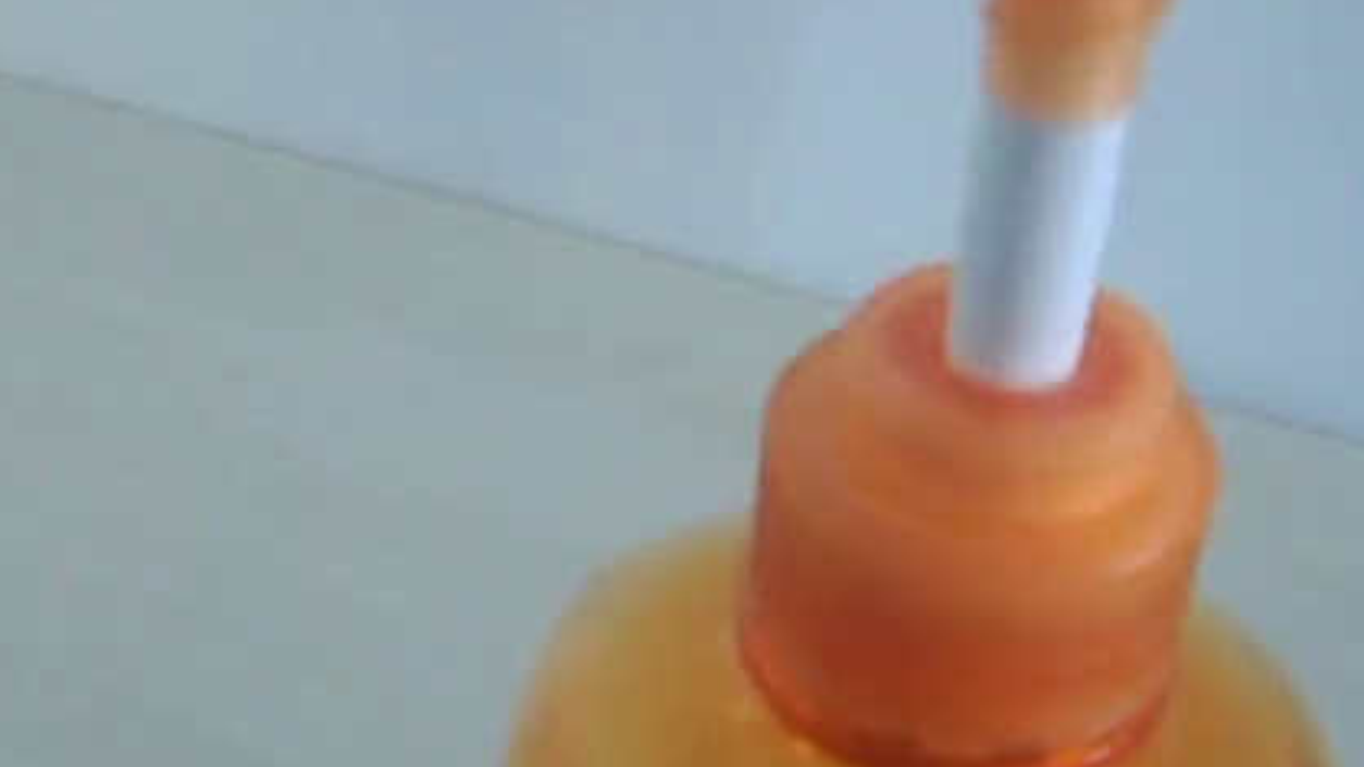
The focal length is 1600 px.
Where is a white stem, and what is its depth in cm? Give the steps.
Pixel: (1045, 177)
Edge pixels: (963, 233), (1101, 257)
Apparent span = √((1101 − 963)² + (257 − 233)²) = 140 px
True span ≈ 4.8 cm
Depth = focal length × true span / apparent span = 1600 × 4.8 / 140 = 54.9 cm
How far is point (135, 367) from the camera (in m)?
0.545
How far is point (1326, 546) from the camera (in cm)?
52.1
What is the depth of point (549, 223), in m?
0.635
